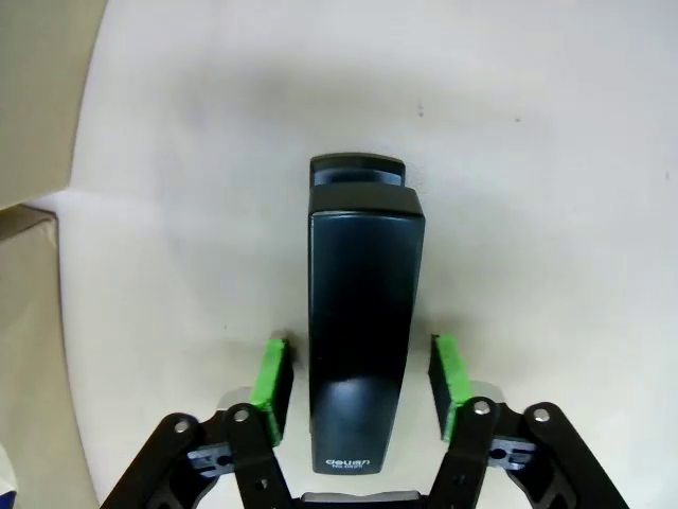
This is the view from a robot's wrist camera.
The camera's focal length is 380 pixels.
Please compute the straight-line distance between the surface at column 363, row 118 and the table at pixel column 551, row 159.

Straight line: 0.073 metres.

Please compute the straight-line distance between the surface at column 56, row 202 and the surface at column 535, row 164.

Straight line: 0.194 metres.

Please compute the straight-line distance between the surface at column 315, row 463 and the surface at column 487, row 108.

Straight line: 0.141 metres.

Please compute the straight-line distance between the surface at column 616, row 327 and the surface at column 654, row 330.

Straight line: 0.033 metres.

